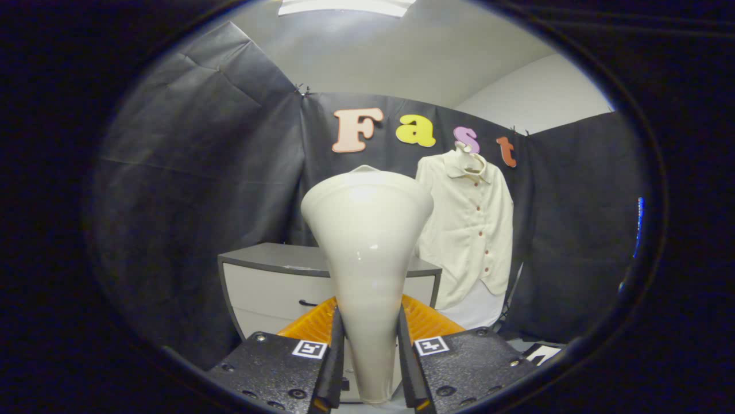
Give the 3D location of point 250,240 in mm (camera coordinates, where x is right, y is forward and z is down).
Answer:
(-448, 584, 110)

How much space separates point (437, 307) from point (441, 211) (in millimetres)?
347

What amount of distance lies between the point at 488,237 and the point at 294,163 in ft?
2.74

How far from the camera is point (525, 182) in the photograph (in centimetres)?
99.5

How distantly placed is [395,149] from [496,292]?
872mm

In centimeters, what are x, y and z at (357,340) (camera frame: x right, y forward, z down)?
(-1.0, 9.9, 9.7)

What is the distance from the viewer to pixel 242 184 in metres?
0.56

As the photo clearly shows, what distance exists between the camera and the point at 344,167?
858 millimetres

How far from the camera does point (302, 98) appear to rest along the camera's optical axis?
826mm

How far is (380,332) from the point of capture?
10.0 centimetres

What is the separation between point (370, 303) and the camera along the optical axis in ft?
0.34

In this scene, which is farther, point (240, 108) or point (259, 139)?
point (259, 139)

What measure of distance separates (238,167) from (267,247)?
35.5cm

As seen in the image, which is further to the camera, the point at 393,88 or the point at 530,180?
the point at 393,88

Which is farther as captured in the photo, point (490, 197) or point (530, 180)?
point (530, 180)

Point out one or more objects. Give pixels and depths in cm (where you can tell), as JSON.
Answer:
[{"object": "wall", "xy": [195, 172]}, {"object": "hanger", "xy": [461, 146]}, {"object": "pale cabinet", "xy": [275, 287], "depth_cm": 34.2}, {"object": "steamer", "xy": [367, 241], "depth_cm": 11.1}, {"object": "light panel", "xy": [344, 6]}, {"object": "cream shirt", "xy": [474, 230], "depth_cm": 56.4}]

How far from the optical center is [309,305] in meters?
0.34

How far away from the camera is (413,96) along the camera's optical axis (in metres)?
1.81
